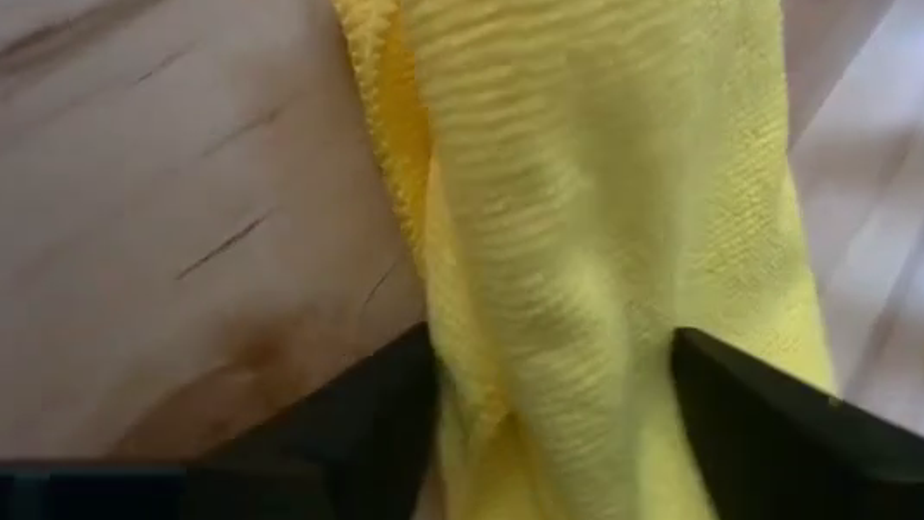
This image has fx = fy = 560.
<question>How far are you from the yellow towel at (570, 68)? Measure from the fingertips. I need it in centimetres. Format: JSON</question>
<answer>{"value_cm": 5.5}</answer>
